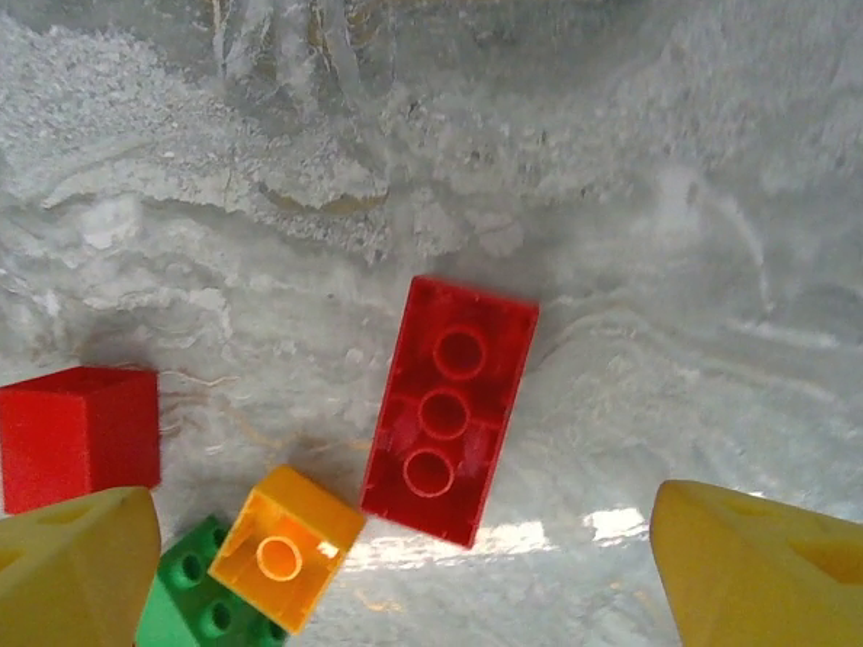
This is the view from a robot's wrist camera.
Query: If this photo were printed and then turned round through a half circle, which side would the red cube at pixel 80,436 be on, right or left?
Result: right
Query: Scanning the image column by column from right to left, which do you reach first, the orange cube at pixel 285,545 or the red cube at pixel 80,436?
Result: the orange cube
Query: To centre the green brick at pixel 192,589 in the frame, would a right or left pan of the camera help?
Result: left
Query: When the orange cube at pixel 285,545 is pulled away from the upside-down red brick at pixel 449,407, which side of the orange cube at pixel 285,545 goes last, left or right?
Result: right
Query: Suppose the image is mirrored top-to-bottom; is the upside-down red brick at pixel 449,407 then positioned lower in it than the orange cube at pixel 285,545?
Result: yes
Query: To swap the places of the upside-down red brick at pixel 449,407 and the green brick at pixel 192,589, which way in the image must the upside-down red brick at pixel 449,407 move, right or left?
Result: left
